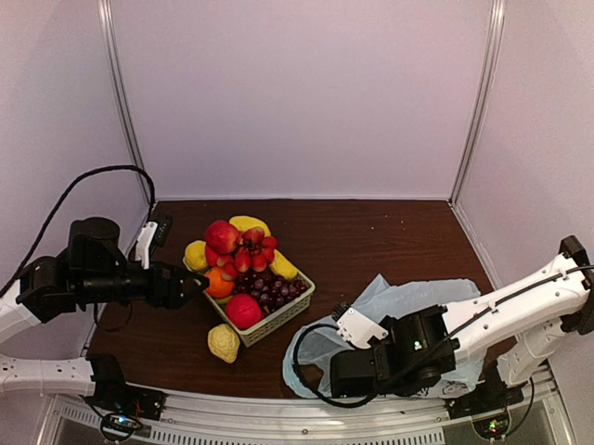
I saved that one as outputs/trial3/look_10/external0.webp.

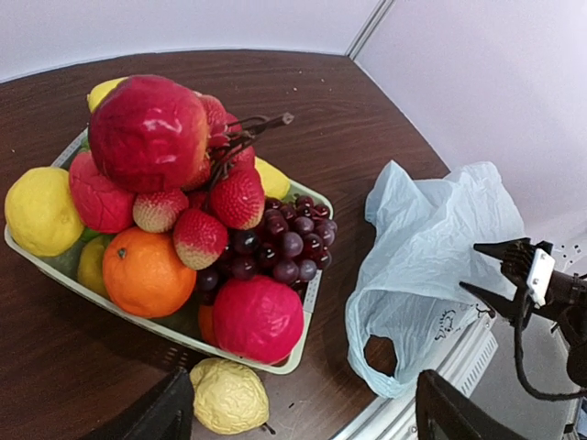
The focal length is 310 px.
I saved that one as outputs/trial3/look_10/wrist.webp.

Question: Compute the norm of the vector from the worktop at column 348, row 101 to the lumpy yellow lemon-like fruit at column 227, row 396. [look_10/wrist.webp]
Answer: 66.1 cm

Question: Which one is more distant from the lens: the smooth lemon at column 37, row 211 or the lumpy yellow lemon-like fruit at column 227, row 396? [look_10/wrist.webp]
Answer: the lumpy yellow lemon-like fruit

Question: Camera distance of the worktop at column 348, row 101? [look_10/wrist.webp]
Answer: 68.3 cm

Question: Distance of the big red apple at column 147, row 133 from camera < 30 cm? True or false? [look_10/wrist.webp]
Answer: true

